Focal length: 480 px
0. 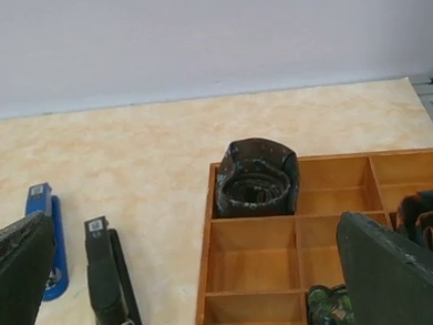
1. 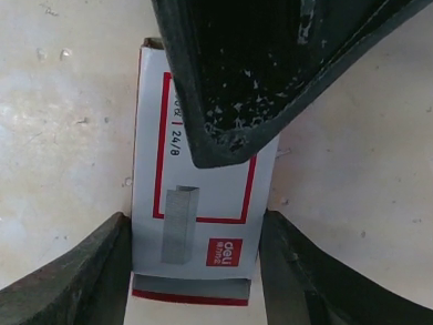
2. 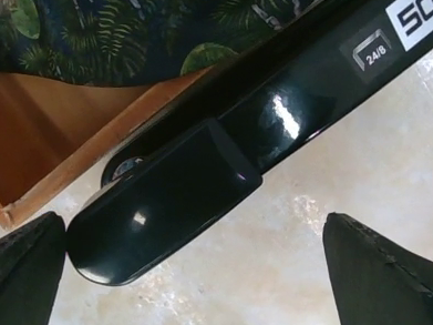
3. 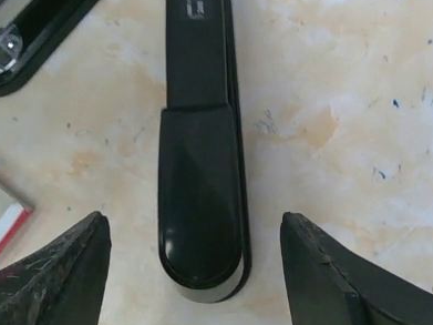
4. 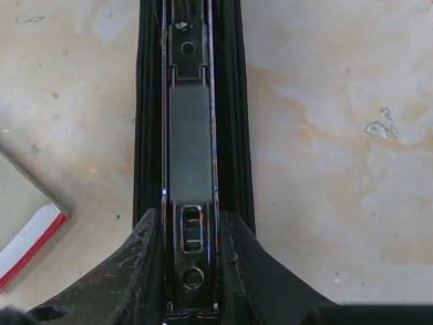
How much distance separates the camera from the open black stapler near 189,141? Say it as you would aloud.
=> five inches
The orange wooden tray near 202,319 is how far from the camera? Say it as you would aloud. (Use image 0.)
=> fifteen inches
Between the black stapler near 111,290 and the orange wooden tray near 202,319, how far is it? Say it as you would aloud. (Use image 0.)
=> three inches
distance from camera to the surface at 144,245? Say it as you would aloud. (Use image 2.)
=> five inches
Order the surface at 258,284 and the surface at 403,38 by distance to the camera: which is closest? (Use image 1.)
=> the surface at 403,38
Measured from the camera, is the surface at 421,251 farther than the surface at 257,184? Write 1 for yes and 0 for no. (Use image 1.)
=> 1
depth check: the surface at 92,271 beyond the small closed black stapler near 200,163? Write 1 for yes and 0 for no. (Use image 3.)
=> 0
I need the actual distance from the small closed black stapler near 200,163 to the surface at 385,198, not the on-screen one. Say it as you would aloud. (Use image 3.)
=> four inches
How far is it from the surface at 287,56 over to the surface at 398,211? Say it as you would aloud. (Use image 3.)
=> three inches
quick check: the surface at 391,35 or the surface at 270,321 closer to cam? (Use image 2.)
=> the surface at 391,35
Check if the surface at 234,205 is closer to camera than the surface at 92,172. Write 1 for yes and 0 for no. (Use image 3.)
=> 1
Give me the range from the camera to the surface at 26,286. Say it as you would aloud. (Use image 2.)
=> four inches
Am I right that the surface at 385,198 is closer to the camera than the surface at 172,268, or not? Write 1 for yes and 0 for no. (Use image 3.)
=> 0
